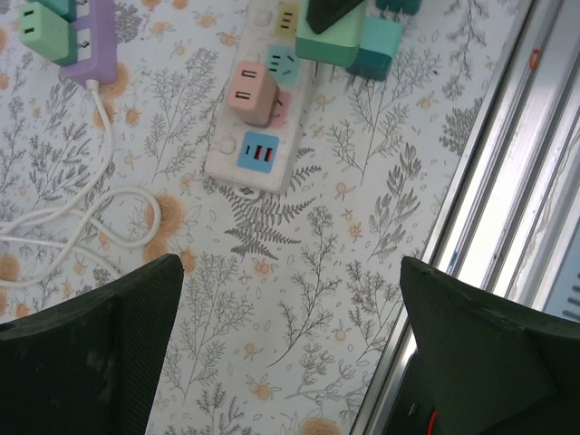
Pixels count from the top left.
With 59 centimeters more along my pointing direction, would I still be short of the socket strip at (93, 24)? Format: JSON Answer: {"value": false}
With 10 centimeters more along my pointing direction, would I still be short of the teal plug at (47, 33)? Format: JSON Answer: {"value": true}
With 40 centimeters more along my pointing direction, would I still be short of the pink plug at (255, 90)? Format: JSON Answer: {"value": false}
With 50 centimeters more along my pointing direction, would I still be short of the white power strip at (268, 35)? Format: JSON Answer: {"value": false}
